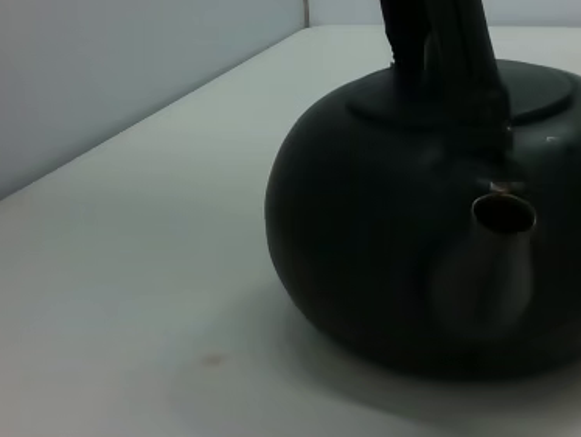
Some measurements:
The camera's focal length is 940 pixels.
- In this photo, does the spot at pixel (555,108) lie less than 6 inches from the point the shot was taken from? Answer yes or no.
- no
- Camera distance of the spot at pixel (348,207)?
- 11.5 inches
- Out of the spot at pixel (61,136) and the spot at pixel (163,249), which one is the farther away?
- the spot at pixel (61,136)
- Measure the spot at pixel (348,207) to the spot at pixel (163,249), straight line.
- 6.1 inches
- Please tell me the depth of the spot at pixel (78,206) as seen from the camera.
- 18.9 inches
